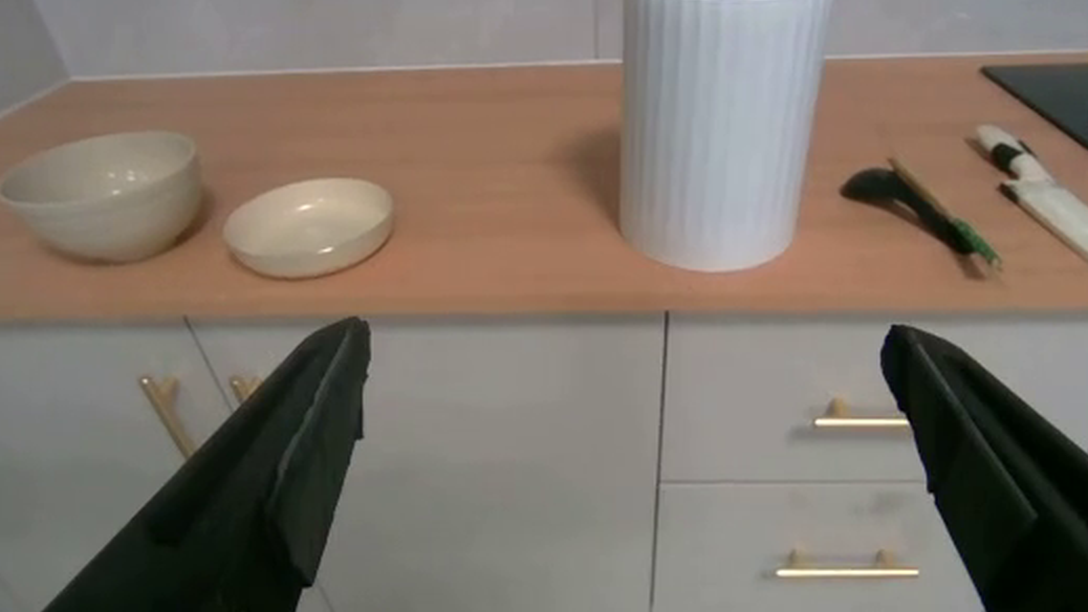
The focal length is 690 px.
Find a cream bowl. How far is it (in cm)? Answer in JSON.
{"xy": [311, 227], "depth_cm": 58.3}
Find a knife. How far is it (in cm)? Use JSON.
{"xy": [1040, 195], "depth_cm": 57.4}
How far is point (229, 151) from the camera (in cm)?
73.2
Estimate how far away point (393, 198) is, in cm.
62.0
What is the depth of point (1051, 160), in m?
0.651
